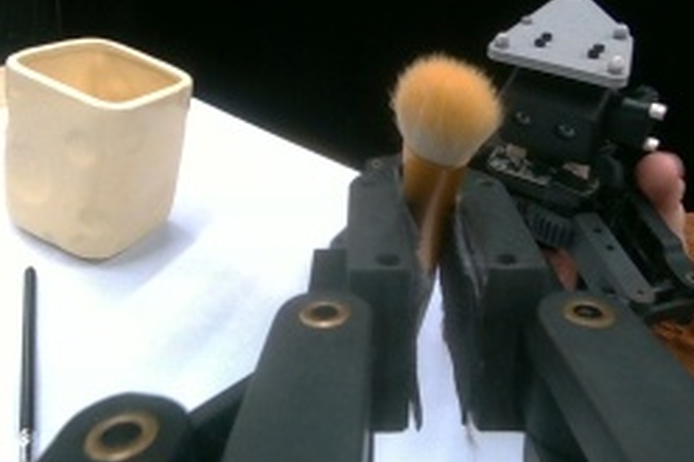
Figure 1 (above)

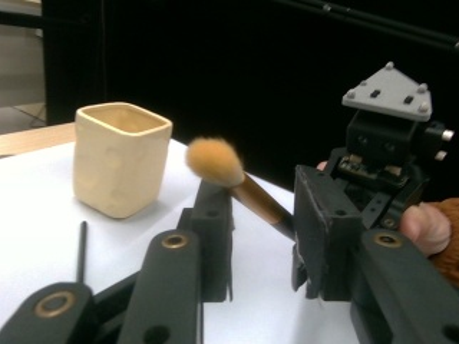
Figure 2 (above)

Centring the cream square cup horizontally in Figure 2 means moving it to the right.
